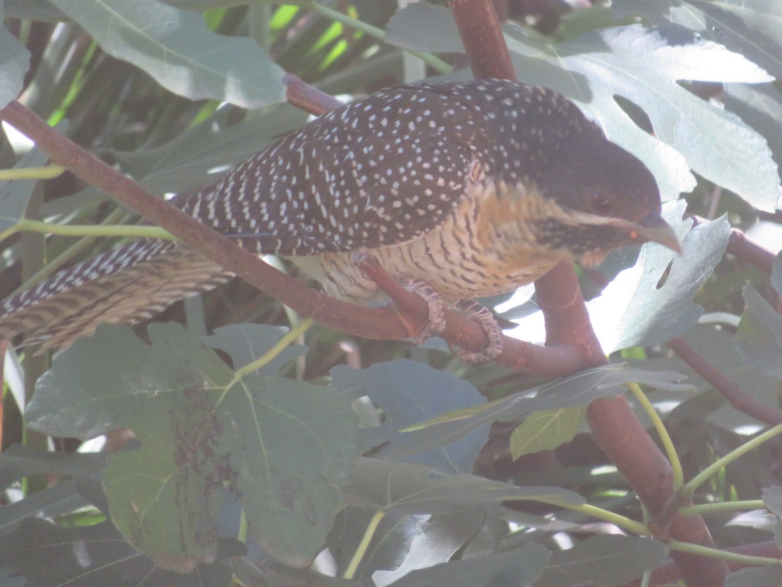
Looking through the camera, the green leaf at x=200, y=443 is about 0.561 m away.
The surface at x=541, y=430 lies at roughly 0.670 m from the camera.
The camera depth at the surface at x=765, y=32 is 0.772 m.
The surface at x=514, y=223 sits 0.727 m from the camera.
Measured in 3D, the distance from the surface at x=541, y=430 to the green leaf at x=200, y=443 is 0.195 m.
The range from the camera to the surface at x=627, y=291 is 0.719 m.
